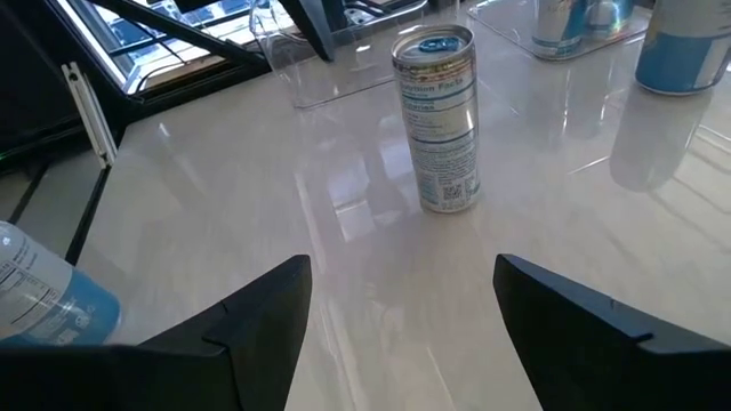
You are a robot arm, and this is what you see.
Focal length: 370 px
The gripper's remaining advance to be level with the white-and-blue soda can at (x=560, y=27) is 35.8 centimeters.
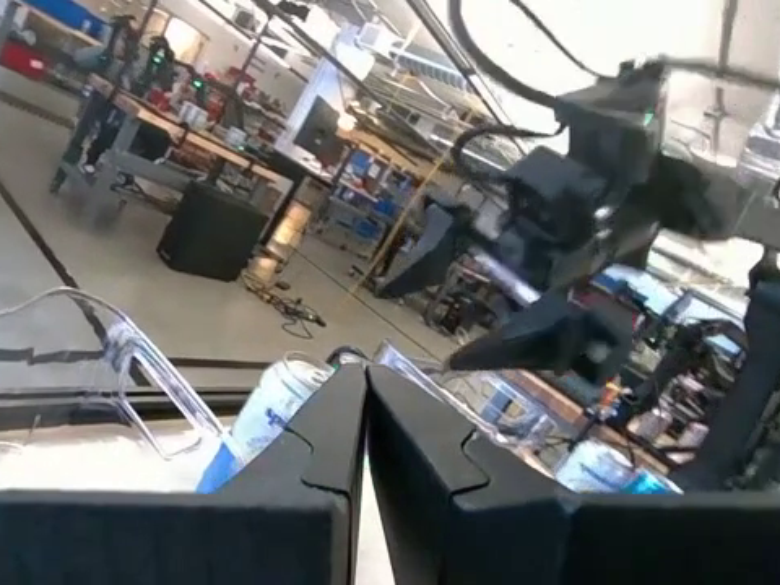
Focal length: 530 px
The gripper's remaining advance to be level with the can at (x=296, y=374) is 20.9 centimeters.
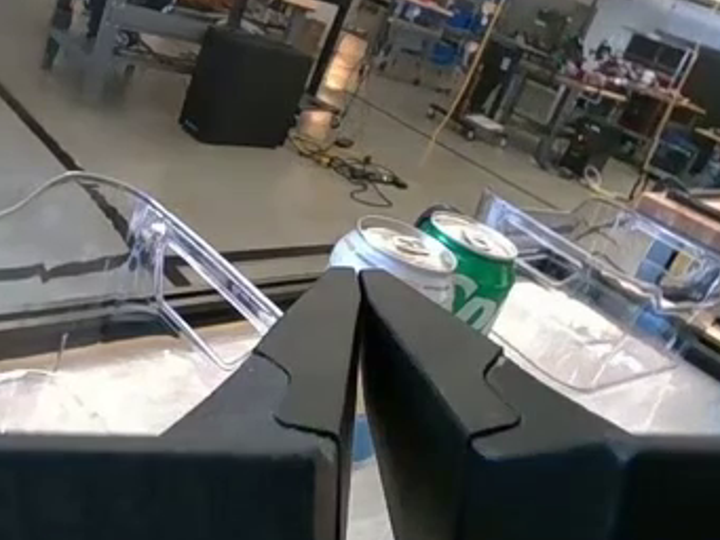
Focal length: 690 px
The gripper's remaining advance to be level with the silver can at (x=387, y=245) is 21.3 centimeters.
